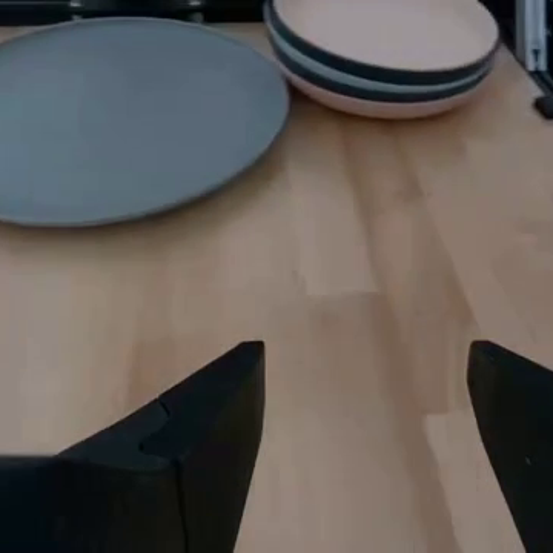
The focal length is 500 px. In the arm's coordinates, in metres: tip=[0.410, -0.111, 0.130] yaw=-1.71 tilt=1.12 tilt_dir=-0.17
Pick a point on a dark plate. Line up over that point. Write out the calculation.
Dark plate: at (378, 76)
Spot straight below the gripper: (339, 551)
Gap right in the image ≈ 0.029 m
Gap up in the image ≈ 0.304 m
Image right, in the arm's axes = (cos(yaw), sin(yaw)) = (cos(-1.71), sin(-1.71)) = (-0.139, -0.990)
Image up, in the arm's axes = (-sin(yaw), cos(yaw)) = (0.990, -0.139)
Move = gap right × image right + gap up × image up = 0.029 × (-0.139, -0.990) + 0.304 × (0.990, -0.139) = (0.297, -0.071) m
Goal = tip + move = (0.410, -0.111) + (0.297, -0.071) = (0.707, -0.182) m
Length of the move = √(0.297² + (-0.071)²) = 0.305 m
Lined up to begin with (within 0.02 m)? 0.305 ≥ 0.02, so no
